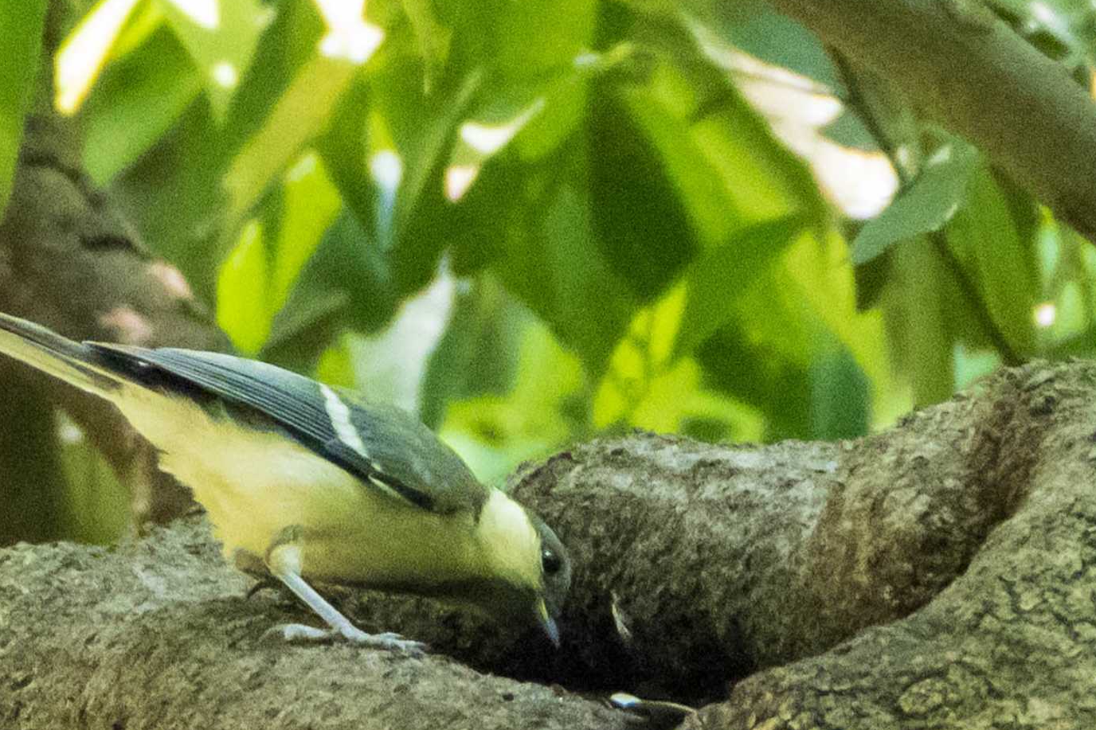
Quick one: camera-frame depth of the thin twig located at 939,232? about 19.4 inches
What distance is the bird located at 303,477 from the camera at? about 18.6 inches
